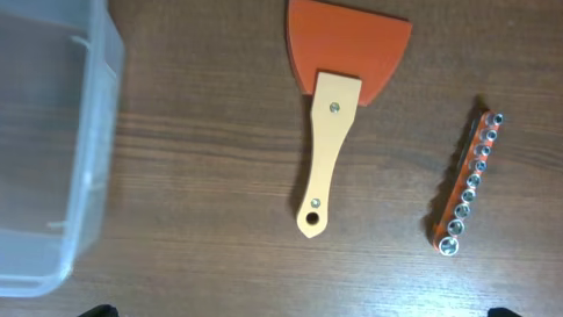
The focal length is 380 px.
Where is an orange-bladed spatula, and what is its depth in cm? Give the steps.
Pixel: (346, 42)
Edges: (302, 231), (351, 10)
Size in the image = sqrt((351 - 302)**2 + (231 - 10)**2) = 226 px
Physical size ~ 17.8 cm
Distance from the camera = focal length * physical size / size in the image = 380 * 17.8 / 226 = 29.9 cm
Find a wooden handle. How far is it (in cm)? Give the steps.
Pixel: (337, 88)
Edges: (309, 237), (340, 75)
Size in the image = sqrt((340 - 309)**2 + (237 - 75)**2) = 165 px
Physical size ~ 13.0 cm
Distance from the camera = focal length * physical size / size in the image = 380 * 13.0 / 165 = 29.9 cm
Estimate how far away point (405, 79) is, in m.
0.307
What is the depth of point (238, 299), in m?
0.328
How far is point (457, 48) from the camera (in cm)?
30.5
